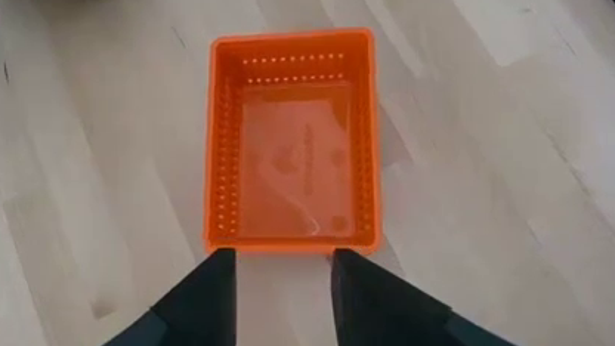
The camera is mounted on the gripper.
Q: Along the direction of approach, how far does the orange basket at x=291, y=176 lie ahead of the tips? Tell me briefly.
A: About 25.1 cm, forward only.
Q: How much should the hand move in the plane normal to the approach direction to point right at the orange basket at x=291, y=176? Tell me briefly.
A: The gripper should go 2.9 cm right and 5.9 cm down.
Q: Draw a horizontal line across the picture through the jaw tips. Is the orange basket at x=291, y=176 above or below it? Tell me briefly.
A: The orange basket at x=291, y=176 appears above the jaw tips in the picture.
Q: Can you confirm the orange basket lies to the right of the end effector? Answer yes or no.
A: Yes.
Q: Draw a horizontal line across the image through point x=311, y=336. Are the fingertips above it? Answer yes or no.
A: Yes.
